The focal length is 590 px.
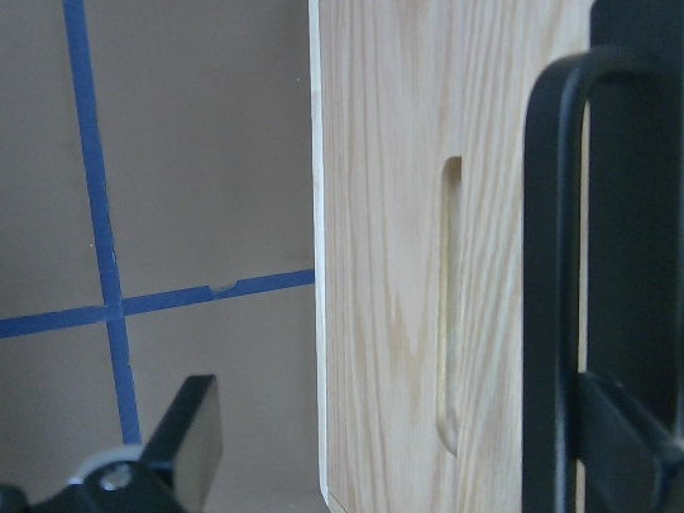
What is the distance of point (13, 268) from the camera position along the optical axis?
1.023 feet

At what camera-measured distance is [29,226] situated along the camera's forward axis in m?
0.31

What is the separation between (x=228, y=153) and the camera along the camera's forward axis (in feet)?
1.14

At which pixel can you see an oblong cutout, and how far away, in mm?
[450, 300], 246 mm

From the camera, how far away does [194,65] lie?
1.090ft

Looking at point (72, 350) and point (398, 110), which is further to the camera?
point (72, 350)

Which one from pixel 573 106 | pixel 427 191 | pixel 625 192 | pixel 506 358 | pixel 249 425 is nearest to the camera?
pixel 573 106

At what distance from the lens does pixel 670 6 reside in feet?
0.46

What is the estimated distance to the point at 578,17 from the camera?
0.552 ft

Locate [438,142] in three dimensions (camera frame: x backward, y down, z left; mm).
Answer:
(-240, -47, -39)

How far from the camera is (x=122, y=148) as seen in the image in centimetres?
32.4

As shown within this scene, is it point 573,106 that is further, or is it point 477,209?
point 477,209

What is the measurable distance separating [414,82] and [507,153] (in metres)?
0.07

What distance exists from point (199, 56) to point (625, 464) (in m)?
0.30

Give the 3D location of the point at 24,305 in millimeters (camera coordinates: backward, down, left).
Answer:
(-316, 26, 168)

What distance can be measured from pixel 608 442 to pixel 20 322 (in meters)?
0.30

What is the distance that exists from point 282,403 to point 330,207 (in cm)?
13.3

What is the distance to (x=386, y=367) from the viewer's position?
30.0cm
